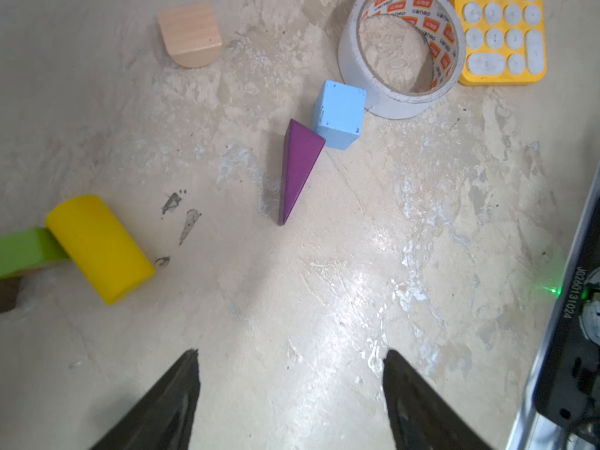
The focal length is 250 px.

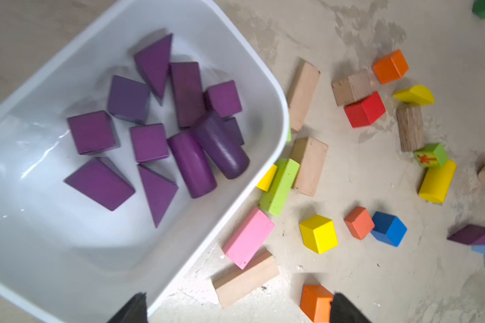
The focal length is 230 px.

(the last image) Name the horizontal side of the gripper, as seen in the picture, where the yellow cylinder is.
right
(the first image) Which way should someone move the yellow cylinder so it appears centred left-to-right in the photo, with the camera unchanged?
right
